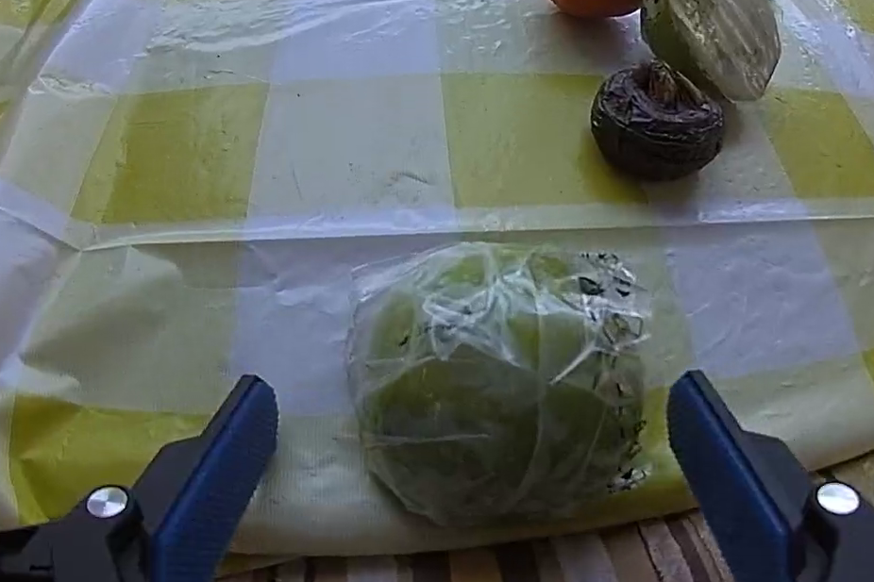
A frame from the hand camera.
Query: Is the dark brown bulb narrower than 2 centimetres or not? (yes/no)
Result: No.
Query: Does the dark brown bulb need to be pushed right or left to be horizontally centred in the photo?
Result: Left.
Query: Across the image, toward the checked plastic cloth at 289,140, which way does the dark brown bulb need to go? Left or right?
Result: Left.
